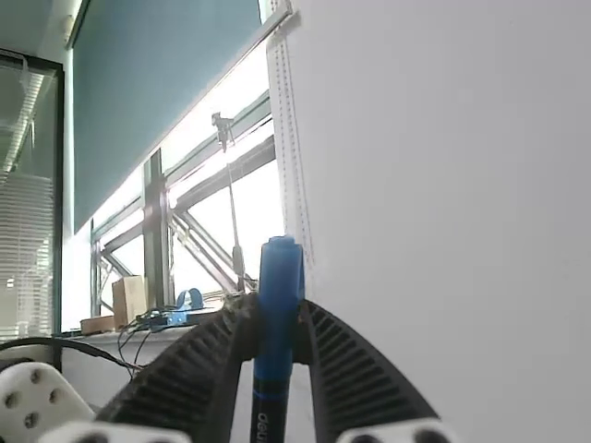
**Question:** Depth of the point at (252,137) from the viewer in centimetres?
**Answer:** roughly 100.4 cm

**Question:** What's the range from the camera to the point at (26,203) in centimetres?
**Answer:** roughly 181.9 cm

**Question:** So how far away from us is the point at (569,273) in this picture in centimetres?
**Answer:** roughly 39.5 cm

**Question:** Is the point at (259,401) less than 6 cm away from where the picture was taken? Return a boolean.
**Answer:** false

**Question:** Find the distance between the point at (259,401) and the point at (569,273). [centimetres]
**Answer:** roughly 37.3 cm

